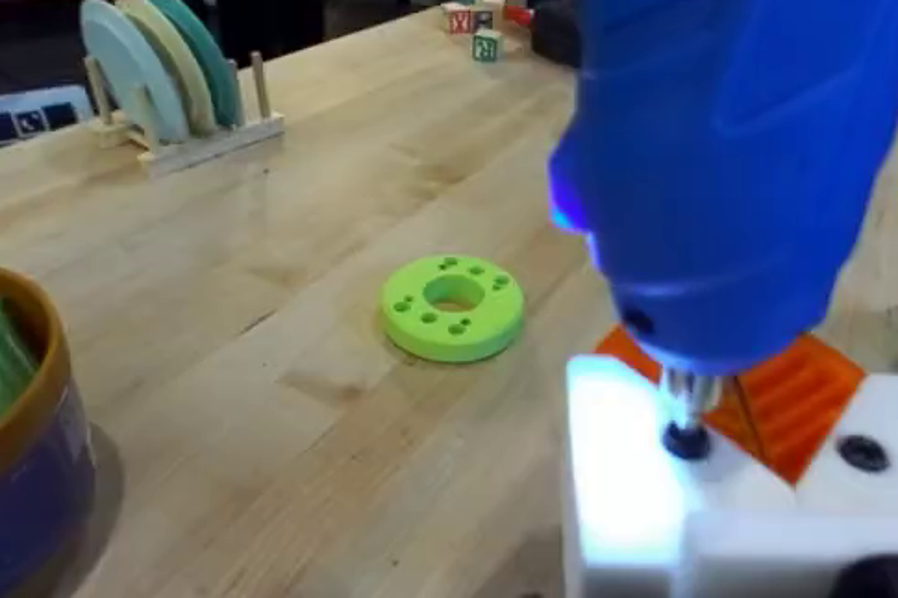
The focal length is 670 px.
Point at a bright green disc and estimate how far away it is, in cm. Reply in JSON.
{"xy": [452, 300], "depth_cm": 44.2}
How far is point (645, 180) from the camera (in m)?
0.118
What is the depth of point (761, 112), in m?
0.106
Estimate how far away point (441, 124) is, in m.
0.669
